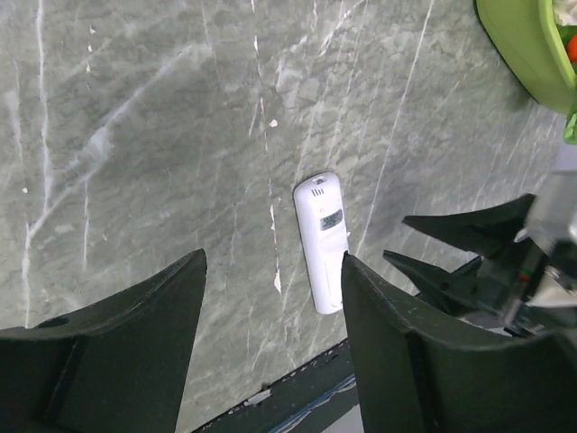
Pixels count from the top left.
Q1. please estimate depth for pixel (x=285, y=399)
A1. ~0.376 meters

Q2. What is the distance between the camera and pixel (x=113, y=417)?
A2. ~0.075 meters

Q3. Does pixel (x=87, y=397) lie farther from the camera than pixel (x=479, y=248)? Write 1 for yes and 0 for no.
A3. 0

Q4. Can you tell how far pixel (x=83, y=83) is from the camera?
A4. ~0.193 meters

